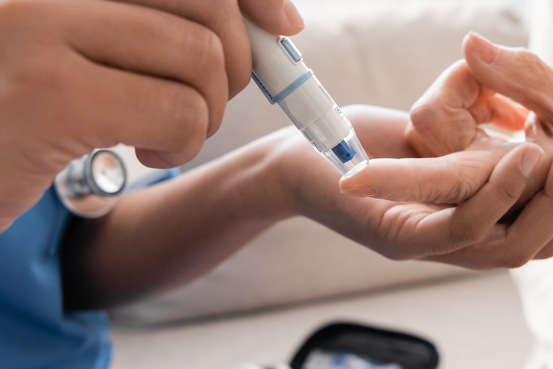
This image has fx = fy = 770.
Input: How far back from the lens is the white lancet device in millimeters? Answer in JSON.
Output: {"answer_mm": 256}
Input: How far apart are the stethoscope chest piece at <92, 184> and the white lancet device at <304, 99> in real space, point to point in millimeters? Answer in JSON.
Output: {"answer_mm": 141}
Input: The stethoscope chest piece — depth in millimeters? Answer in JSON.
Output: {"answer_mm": 351}
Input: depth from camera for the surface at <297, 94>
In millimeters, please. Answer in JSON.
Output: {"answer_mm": 256}
